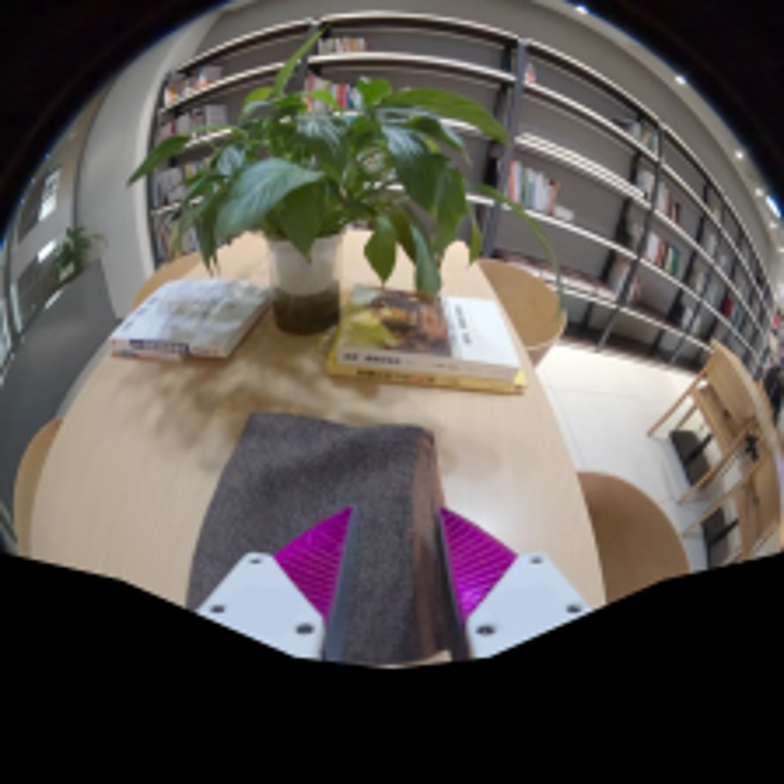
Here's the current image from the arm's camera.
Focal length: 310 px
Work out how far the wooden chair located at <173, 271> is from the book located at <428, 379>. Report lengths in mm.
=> 764 millimetres.
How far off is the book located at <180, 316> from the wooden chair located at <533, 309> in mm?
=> 764 millimetres.
